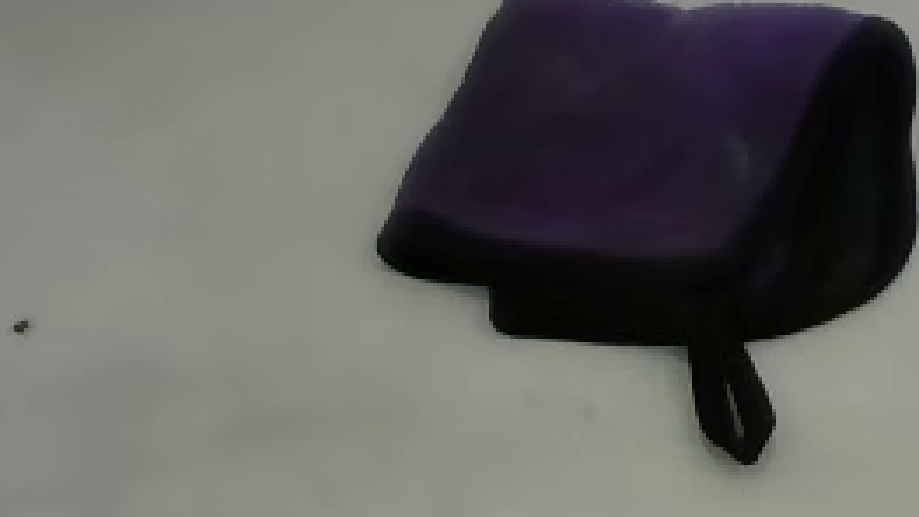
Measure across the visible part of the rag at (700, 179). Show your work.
Real size ≈ 13.7 cm
Edge pixels: (473, 54), (889, 283)
Size in the image = √((889 − 473)² + (283 − 54)²) = 475 px
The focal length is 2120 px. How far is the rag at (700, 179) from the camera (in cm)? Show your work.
Depth = focal length × real size / size in the image = 2120 × 13.7 / 475 = 61.1 cm
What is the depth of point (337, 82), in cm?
60.8
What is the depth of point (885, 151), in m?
0.58
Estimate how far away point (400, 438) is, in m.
0.55
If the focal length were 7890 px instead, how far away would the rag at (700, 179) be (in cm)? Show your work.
Depth = focal length × real size / size in the image = 7890 × 13.7 / 475 = 227.6 cm
